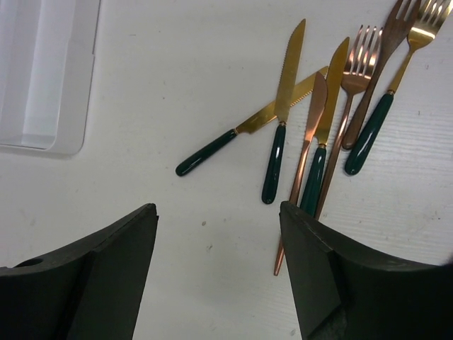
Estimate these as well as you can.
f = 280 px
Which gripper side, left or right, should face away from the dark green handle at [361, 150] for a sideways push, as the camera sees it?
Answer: Left
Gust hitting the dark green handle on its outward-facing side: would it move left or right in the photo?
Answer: Left
